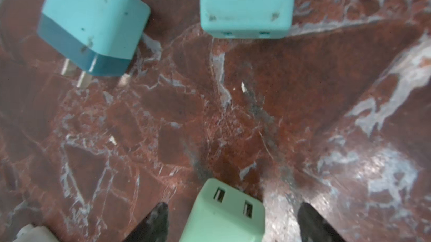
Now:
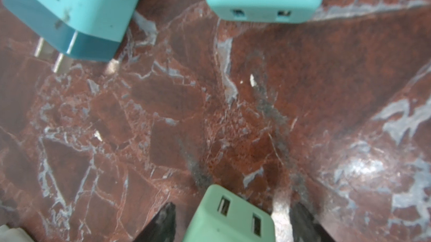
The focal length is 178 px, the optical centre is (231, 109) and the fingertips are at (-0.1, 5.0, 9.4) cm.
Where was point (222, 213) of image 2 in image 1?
[218, 200]
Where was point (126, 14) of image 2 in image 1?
[136, 36]
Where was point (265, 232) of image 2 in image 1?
[255, 214]
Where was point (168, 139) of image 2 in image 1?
[173, 140]
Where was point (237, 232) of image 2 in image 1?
[230, 215]
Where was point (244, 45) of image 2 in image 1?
[235, 57]
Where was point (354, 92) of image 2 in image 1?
[329, 93]
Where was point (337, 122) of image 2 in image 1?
[316, 120]
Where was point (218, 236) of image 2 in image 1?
[214, 218]
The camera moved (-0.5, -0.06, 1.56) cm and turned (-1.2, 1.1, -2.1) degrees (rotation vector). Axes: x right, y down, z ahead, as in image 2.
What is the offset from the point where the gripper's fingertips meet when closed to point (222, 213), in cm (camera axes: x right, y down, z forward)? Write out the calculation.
Same point in image 1: (218, 200)
Lens distortion: small
Corrected for the turn = (218, 200) rotated by (1.2, -1.1, 2.1) degrees = (211, 195)
Disparity in y = 195 - 213 = -18 px
Pixels from centre = 195 - 109 = 86 px
Depth = (focal length × move down - pixels from centre × move ahead) / disparity = (178 × (-0.06) - 86 × 1.56) / (-18) = (-10.68 - 134.16) / (-18) = -144.84 / (-18) = 8.0 cm
Right of the camera ≈ -0.4 cm
Down from the camera ≈ 4.4 cm
Offset = (right, down, depth) - fingertips = (-0.4, 4.4, 8.0) - (-0.1, 5.0, 9.4) = (-0.3, -0.6, -1.4) cm
Would the fingertips close on that exact spot? maybe
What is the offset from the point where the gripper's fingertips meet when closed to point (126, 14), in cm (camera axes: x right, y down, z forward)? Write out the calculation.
Same point in image 1: (136, 36)
Lens distortion: small
Corrected for the turn = (136, 36) rotated by (1.2, -1.1, 2.1) degrees = (134, 27)
Disparity in y = 27 - 14 = 13 px
Pixels from centre = 27 - 109 = -82 px
Depth = (focal length × move down - pixels from centre × move ahead) / disparity = (178 × (-0.06) - (-82) × 1.56) / 13 = (-10.68 - (-127.92)) / 13 = 117.24 / 13 = 9.0 cm
Right of the camera ≈ -5.3 cm
Down from the camera ≈ -4.5 cm
Offset = (right, down, depth) - fingertips = (-5.3, -4.5, 9.0) - (-0.1, 5.0, 9.4) = (-5.2, -9.5, -0.4) cm
Would the fingertips close on that exact spot? no
